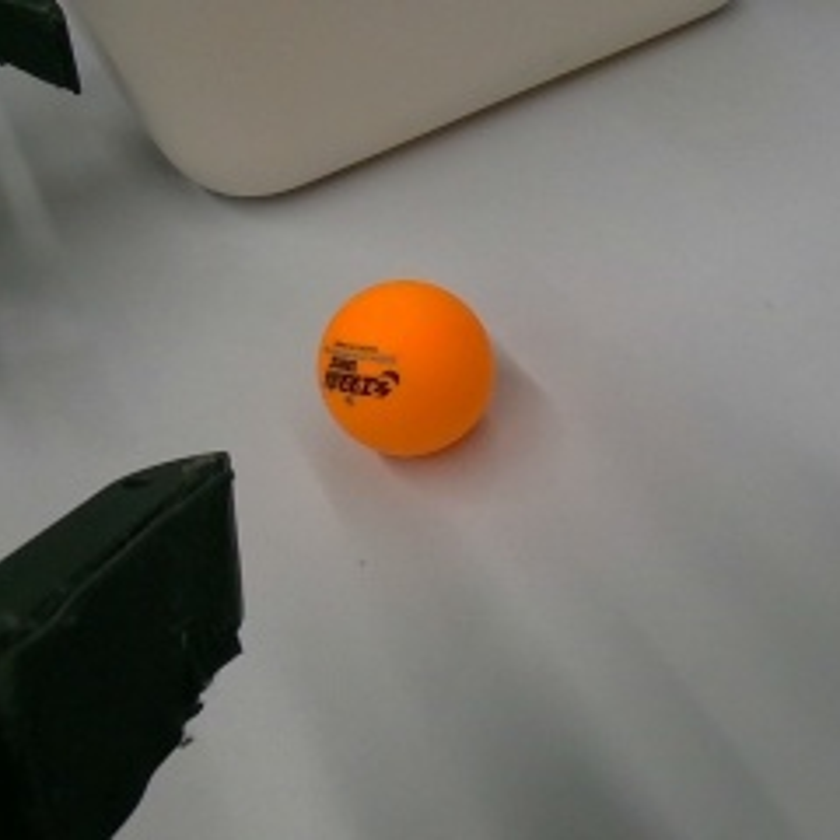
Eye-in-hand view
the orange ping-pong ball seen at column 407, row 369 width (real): 38 millimetres.
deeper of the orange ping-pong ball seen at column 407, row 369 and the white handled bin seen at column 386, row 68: The white handled bin.
